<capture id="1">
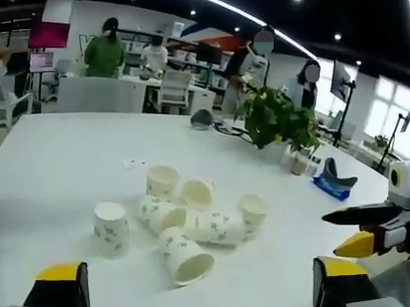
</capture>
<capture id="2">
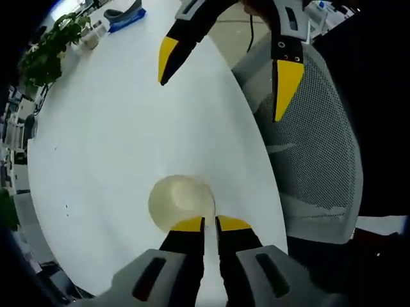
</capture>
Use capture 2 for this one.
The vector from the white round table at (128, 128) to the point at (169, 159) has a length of 0.1 m.
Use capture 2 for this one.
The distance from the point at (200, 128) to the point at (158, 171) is 0.1 m.
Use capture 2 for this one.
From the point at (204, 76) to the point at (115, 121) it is 0.2 m.
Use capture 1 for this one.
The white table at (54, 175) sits 0.5 m from the camera.
